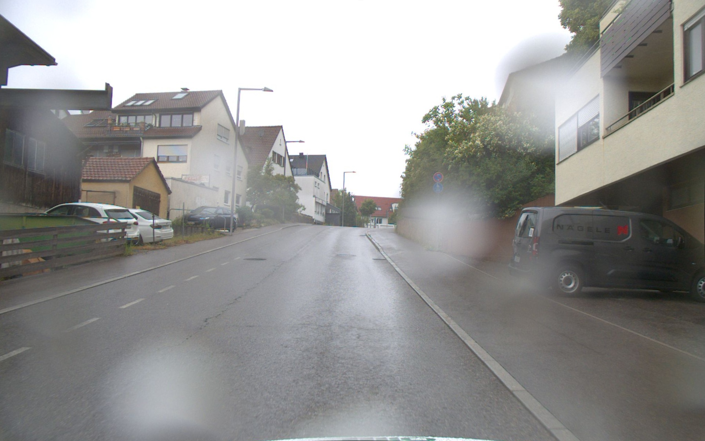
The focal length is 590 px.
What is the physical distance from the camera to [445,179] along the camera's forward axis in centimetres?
2710

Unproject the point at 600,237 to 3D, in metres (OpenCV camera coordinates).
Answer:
(5.07, 0.40, 12.41)

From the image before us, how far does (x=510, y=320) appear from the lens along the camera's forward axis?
336 inches

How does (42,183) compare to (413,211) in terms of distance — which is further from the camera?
(413,211)

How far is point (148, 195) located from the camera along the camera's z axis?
3144 cm

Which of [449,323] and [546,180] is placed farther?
[546,180]

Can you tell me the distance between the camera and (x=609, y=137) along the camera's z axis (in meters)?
16.6

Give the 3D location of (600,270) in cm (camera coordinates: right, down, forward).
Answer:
(505, 107, 1238)

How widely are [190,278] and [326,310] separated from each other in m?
5.31

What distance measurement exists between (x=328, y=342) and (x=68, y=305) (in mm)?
4622

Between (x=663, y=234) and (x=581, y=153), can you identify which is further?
(x=581, y=153)

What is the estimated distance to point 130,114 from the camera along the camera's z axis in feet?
166

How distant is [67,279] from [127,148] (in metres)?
41.3

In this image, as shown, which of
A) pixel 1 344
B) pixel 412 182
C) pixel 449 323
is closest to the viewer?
pixel 1 344

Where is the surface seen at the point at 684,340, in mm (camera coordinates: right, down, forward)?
(4181, 1506, 7596)

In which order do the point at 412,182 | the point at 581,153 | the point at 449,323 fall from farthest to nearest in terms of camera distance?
1. the point at 412,182
2. the point at 581,153
3. the point at 449,323

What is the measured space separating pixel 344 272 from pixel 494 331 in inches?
331

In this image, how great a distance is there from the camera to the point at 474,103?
100.0ft

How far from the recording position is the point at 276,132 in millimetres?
72635

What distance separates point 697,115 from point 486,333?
7496 mm

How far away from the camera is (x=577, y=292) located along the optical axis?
12576 mm

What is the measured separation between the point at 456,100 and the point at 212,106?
29.1 metres

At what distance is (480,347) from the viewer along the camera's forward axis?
6941mm
